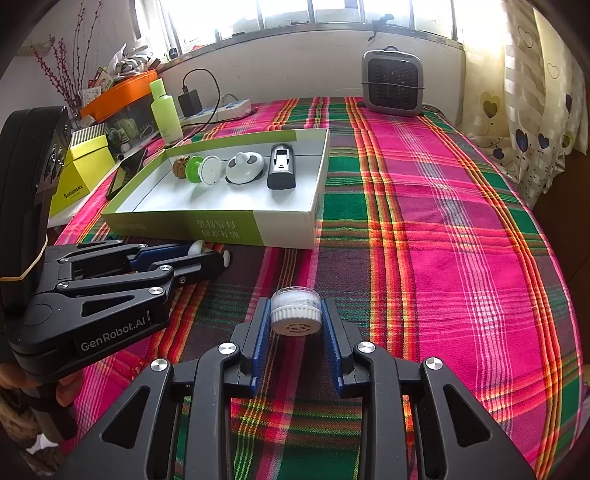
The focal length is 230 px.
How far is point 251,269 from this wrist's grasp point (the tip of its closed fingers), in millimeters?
47

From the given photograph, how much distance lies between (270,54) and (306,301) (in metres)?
0.664

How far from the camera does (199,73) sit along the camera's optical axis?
50.1 cm

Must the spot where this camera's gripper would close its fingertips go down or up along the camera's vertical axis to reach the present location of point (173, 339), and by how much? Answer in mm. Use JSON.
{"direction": "down", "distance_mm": 25}

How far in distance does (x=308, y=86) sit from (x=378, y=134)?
1.262 feet

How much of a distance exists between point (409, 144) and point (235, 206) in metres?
0.245

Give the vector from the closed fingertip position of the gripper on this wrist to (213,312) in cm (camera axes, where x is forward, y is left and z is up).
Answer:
(1.0, 5.4, -0.7)

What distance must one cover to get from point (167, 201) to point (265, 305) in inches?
8.03

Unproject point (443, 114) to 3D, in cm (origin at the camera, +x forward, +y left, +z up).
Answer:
(37.7, -35.3, 31.2)

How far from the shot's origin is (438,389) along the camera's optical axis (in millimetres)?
50

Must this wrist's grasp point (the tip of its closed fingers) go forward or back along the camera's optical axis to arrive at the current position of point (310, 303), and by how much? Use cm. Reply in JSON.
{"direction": "back", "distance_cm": 2.0}

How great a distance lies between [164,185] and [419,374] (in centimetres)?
32.7

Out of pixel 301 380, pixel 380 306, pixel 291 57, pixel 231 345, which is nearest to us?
pixel 231 345

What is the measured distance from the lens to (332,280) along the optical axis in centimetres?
14.3

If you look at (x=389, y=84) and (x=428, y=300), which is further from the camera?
(x=389, y=84)

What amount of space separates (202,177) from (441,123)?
0.438 meters

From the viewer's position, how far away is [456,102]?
17.30 inches

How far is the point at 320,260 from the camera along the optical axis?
15.5 centimetres

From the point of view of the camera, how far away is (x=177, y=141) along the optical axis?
1.319 feet

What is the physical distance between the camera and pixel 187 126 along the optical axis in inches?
17.95

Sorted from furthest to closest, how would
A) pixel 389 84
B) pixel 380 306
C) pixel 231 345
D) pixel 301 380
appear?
pixel 389 84 → pixel 380 306 → pixel 301 380 → pixel 231 345

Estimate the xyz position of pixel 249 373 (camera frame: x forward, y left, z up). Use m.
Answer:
(0.069, 0.015, -0.044)

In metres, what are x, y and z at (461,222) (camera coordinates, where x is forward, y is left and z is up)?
(0.157, -0.146, 0.022)

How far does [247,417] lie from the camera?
3.63 inches

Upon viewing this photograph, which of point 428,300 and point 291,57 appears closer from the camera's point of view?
point 428,300

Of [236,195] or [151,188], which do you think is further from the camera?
[151,188]

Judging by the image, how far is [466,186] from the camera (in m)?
0.188
